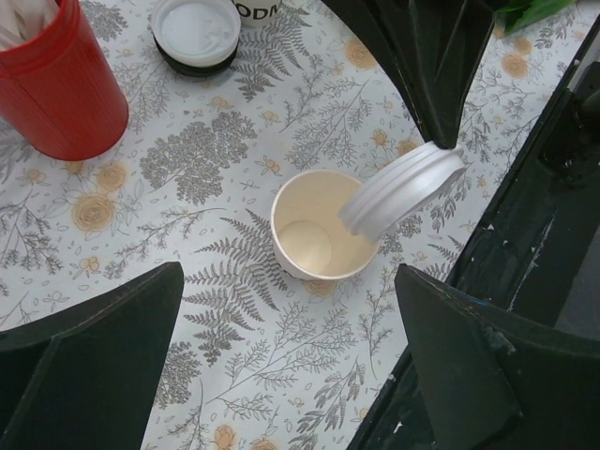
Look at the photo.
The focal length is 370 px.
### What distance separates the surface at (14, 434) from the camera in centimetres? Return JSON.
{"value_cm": 6.4}

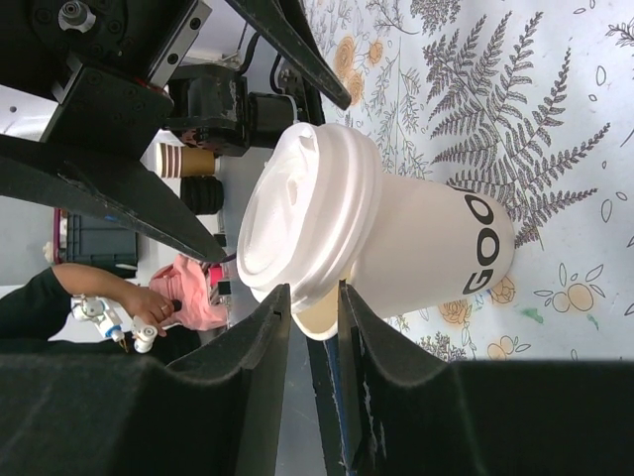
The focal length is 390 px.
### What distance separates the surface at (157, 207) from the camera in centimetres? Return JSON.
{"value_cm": 18.2}

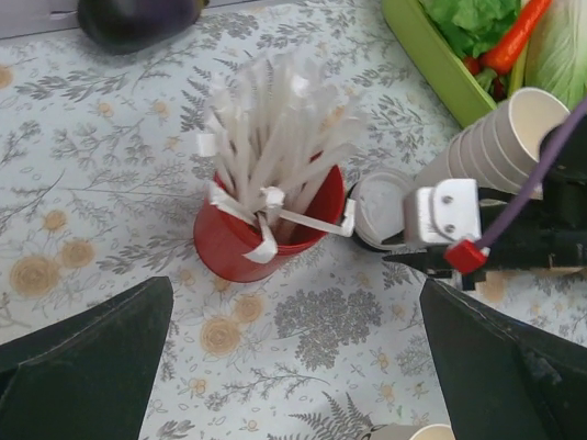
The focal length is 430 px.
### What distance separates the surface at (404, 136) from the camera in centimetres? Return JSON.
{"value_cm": 59.7}

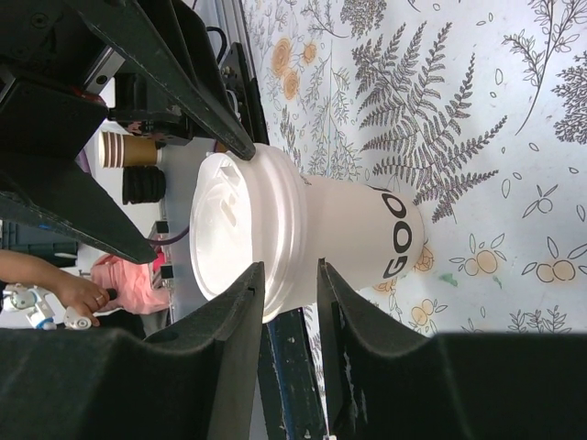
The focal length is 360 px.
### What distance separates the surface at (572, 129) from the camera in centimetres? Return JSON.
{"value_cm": 16.3}

